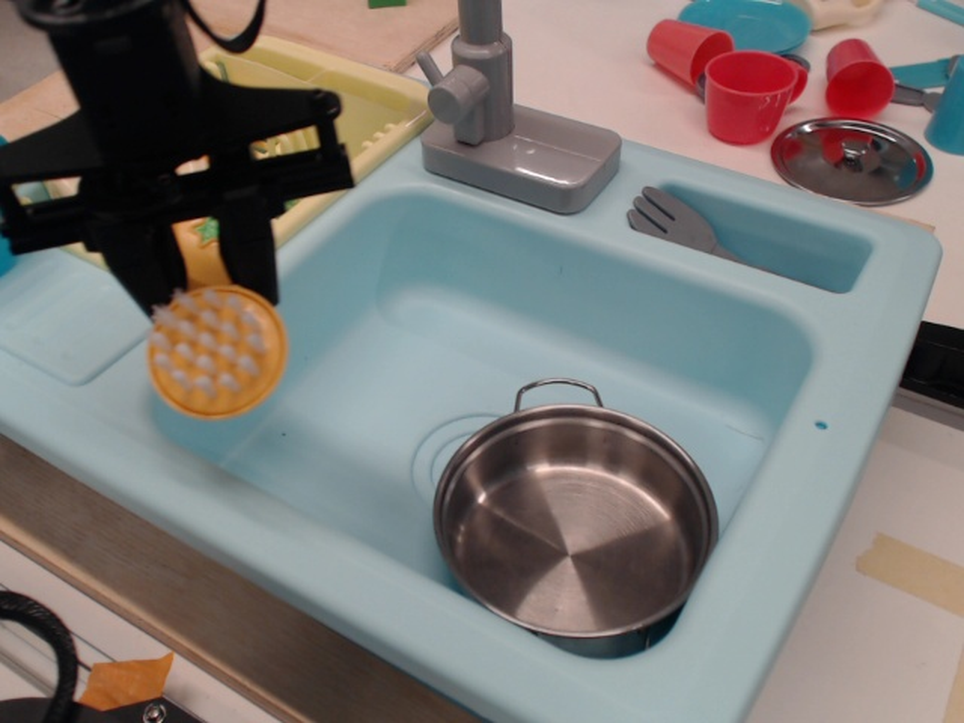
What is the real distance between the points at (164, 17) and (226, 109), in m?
0.045
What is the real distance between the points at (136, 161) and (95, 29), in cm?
4.4
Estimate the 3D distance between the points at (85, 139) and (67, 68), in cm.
3.3
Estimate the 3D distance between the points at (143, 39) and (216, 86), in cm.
4.6
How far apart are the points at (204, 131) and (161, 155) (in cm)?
1.3
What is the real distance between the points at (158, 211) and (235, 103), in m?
0.039
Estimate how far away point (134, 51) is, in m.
0.224
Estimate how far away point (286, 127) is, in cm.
25.4
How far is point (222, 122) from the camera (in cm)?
25.7
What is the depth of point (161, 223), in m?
0.271
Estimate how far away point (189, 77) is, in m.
0.234
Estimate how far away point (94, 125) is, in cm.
23.6
